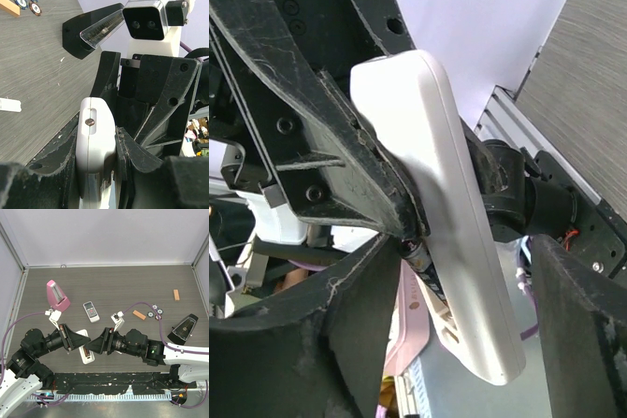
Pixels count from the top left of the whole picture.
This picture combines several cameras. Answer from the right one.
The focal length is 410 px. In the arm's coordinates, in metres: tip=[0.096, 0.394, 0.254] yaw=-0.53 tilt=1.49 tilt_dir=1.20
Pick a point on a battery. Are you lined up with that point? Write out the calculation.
Battery: at (418, 255)
Going straight down, the gripper lands at: (464, 240)
Gap right in the image ≈ -0.005 m
Gap up in the image ≈ -0.007 m
Image right, in the arm's axes = (cos(yaw), sin(yaw)) = (cos(-0.53), sin(-0.53)) = (0.863, -0.506)
Image up, in the arm's axes = (-sin(yaw), cos(yaw)) = (0.506, 0.863)
Move = gap right × image right + gap up × image up = -0.005 × (0.863, -0.506) + (-0.007) × (0.506, 0.863) = (-0.008, -0.004) m
Goal = tip + move = (0.096, 0.394) + (-0.008, -0.004) = (0.088, 0.390) m
Distance to move = √((-0.008)² + (-0.004)²) = 0.009 m
Lined up (within 0.02 m)? 0.009 < 0.02, so yes
